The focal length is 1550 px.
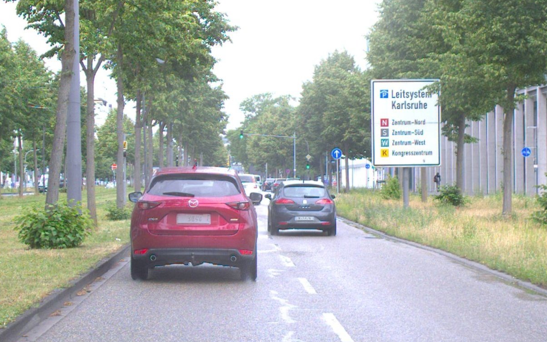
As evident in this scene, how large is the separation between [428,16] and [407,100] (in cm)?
626

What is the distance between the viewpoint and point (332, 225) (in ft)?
132

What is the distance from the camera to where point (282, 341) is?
1426 cm

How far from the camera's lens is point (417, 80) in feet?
176

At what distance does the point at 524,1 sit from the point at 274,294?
69.9 feet

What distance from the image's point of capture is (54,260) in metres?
22.9

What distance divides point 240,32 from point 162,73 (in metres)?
3.50

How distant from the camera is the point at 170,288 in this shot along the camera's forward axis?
66.5 feet

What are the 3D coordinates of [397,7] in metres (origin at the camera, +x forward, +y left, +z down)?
(58.91, -4.70, -6.15)

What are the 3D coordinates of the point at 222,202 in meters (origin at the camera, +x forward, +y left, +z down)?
(21.18, 0.70, 0.43)

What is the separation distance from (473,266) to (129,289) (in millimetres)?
7887

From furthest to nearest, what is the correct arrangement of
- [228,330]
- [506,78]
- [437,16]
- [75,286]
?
[437,16]
[506,78]
[75,286]
[228,330]

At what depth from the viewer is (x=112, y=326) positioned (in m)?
15.4

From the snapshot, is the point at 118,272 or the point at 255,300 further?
the point at 118,272

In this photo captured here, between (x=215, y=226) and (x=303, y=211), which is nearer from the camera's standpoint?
(x=215, y=226)

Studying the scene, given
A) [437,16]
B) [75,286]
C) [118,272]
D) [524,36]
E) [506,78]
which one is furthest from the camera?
[437,16]

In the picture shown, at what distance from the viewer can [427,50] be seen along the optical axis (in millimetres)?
58159

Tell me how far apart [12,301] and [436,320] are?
4474 millimetres

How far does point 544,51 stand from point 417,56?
19101 millimetres

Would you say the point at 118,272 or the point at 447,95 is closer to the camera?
the point at 118,272

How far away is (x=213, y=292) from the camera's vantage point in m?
19.9

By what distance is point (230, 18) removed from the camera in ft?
190

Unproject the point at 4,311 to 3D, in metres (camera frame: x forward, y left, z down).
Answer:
(14.71, 2.57, 1.33)
